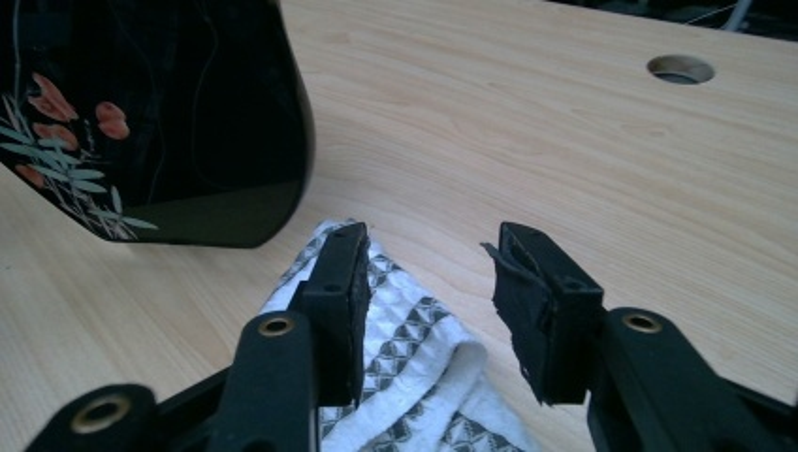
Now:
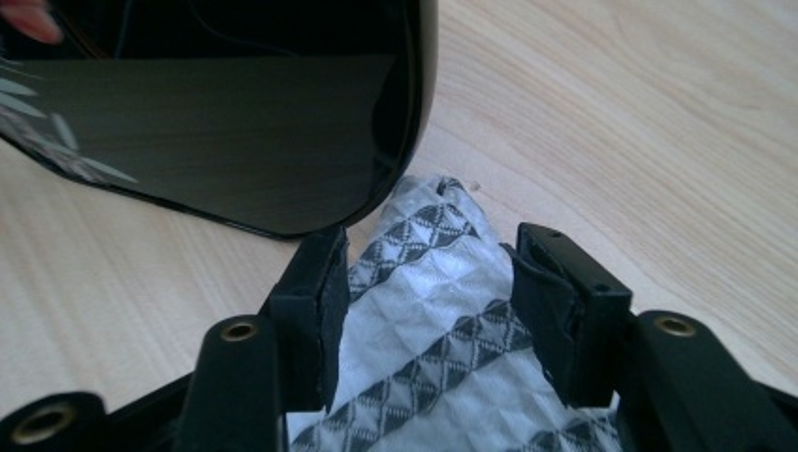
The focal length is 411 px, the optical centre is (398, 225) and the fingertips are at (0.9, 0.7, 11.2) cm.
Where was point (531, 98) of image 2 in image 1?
[403, 173]
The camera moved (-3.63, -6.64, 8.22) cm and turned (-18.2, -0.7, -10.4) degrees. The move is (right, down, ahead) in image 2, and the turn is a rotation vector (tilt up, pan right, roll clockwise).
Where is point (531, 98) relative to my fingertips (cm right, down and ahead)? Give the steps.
Same point in image 1: (403, 173)
Lens distortion: small
Without the rotation = (403, 173) rotated by (18.2, 0.7, 10.4) degrees = (432, 33)
Parallax in x = 432 - 531 = -99 px
Pixels from centre = 432 - 398 = 34 px
Depth = (focal length · move right - pixels from centre · move ahead) / parallax = (411 · (-3.63) - 34 · 8.22) / (-99) = (-1491.93 - 279.48) / (-99) = -1771.41 / (-99) = 17.9 cm
Right of the camera = (x - centre x) · depth / focal length = (531 - 398) · 17.9 / 411 = 5.8 cm
Down from the camera = (y - centre y) · depth / focal length = (98 - 225) · 17.9 / 411 = -5.5 cm
Offset = (right, down, depth) - fingertips = (5.8, -5.5, 17.9) - (0.9, 0.7, 11.2) = (4.9, -6.2, 6.7) cm
Between the fingers? no
